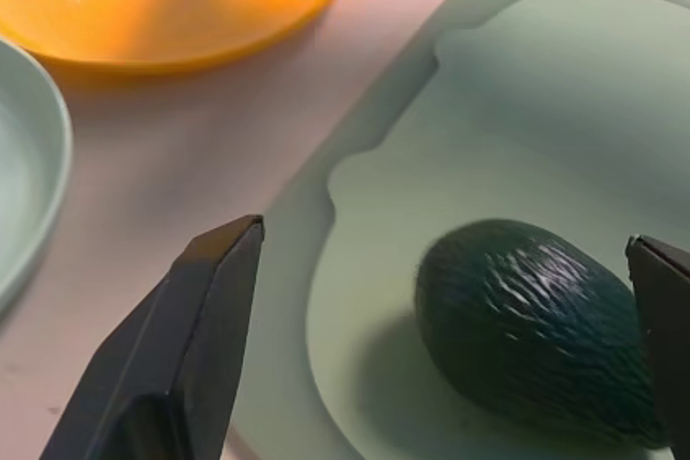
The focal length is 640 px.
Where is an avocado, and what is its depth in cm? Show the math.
Location: (529, 325)
Edges: (520, 422), (578, 249)
Apparent size = √((578 − 520)² + (422 − 249)²) = 182 px
True size ≈ 5.3 cm
Depth = focal length × true size ÷ apparent size = 640 × 5.3 ÷ 182 = 18.6 cm
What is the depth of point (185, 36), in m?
0.316
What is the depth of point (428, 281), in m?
0.194
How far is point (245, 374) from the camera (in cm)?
22.0
